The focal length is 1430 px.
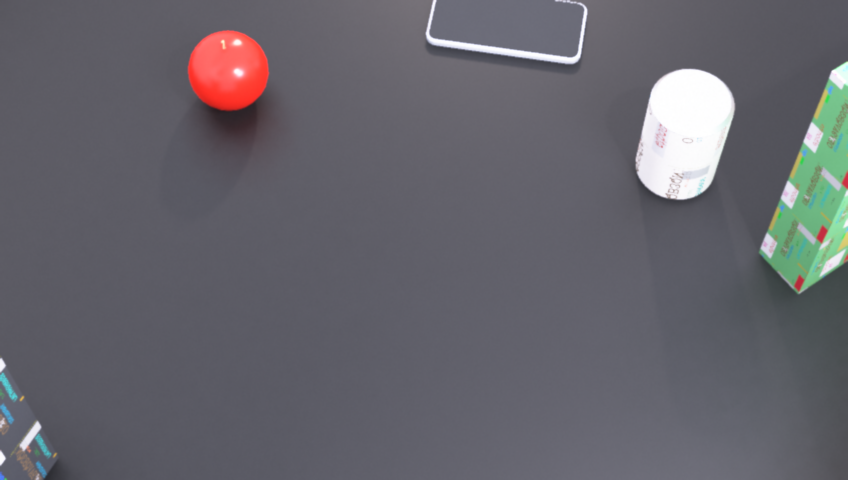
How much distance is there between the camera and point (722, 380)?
1241mm

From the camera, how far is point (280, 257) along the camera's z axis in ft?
4.277

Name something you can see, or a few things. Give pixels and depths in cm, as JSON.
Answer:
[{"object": "can", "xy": [684, 133], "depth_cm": 124.4}]

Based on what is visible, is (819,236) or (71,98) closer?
(819,236)

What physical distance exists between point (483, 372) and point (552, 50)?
356 mm

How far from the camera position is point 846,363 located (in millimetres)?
1249

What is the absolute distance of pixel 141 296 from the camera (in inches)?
50.51

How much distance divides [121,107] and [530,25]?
1.354 feet

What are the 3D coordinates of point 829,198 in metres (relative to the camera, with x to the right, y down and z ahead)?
(0.330, -0.034, 1.162)

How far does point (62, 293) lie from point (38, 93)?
9.01 inches

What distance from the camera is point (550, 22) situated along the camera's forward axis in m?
1.433

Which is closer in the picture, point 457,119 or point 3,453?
point 3,453

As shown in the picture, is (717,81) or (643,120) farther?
(643,120)

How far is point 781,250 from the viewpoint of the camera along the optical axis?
126.9cm

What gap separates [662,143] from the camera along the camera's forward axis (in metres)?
1.269

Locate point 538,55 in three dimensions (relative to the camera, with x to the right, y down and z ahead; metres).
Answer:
(0.113, -0.183, 1.413)

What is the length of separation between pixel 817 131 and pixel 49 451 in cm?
67.6

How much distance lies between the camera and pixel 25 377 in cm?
124.2
